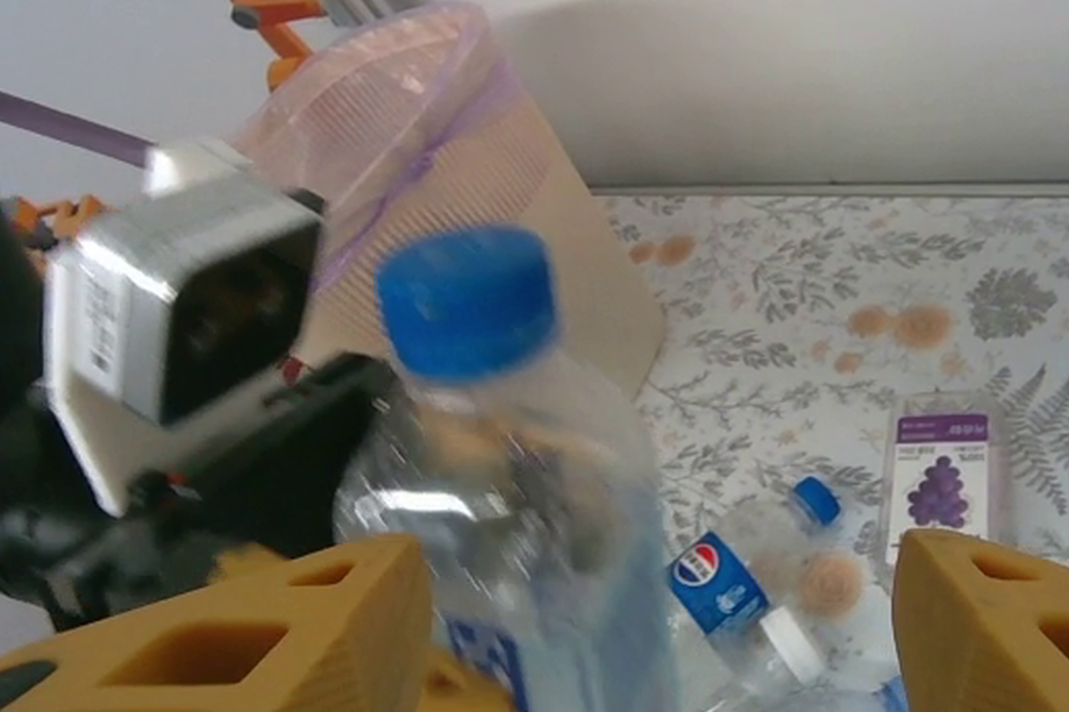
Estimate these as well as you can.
Relative to the blue cap located at (469, 310), how far left/right, up/down and forward/back is the bottle located at (504, 455), using the camera's directions? [inches] Roughly is fine. Count right and up and forward as positive.
Answer:
(0, -1, 0)
Can you confirm whether the blue cap located at (469, 310) is narrower than 0.6 inches? True or false?
Answer:
false
